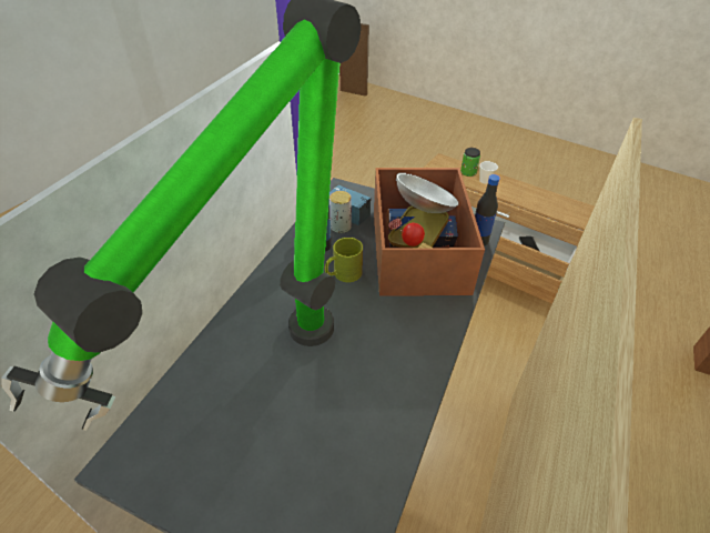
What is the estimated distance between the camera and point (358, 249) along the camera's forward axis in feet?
4.490

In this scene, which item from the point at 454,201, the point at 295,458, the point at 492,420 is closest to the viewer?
the point at 295,458

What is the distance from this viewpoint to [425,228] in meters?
1.392

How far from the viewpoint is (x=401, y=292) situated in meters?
1.327

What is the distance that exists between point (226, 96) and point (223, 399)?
0.801m

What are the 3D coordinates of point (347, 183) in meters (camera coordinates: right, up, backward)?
(-0.026, 0.296, -1.726)

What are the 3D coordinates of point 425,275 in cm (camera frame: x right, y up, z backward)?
(18.7, -2.5, -128.3)

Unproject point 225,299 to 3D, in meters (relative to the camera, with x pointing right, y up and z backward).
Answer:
(-0.436, -0.110, -1.625)

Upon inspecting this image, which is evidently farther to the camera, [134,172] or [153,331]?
[153,331]

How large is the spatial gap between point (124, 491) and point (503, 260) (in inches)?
75.99

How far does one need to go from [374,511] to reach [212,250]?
887 mm

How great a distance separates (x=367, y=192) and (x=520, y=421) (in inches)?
36.12

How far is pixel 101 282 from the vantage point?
59.6 cm

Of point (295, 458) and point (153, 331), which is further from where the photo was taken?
point (153, 331)

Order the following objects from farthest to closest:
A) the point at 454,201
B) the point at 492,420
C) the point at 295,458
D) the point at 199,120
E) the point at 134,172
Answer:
the point at 492,420, the point at 454,201, the point at 199,120, the point at 134,172, the point at 295,458

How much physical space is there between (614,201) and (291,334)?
83.8cm

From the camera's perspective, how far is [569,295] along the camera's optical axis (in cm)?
136.5

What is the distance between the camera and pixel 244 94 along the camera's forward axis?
709 mm

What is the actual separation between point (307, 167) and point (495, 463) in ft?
5.111

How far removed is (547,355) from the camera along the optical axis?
1432mm

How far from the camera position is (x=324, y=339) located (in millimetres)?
1205

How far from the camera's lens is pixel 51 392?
2.134ft
